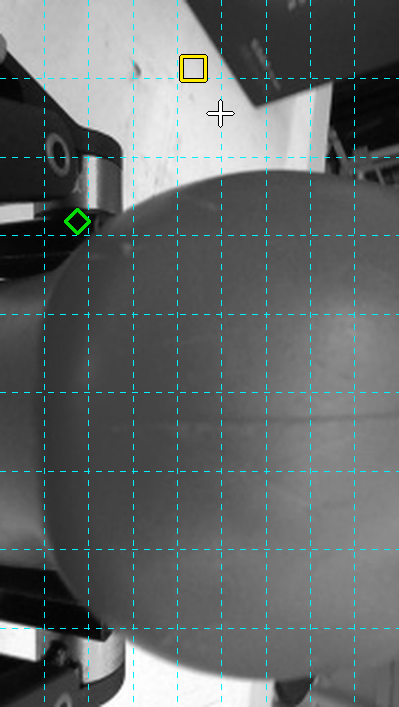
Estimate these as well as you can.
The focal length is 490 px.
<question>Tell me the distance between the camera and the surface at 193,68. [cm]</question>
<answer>33.8 cm</answer>
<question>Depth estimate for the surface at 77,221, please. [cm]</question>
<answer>7.9 cm</answer>
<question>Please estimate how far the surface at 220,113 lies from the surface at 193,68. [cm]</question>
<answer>4.0 cm</answer>
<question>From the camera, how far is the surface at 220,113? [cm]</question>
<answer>36.8 cm</answer>
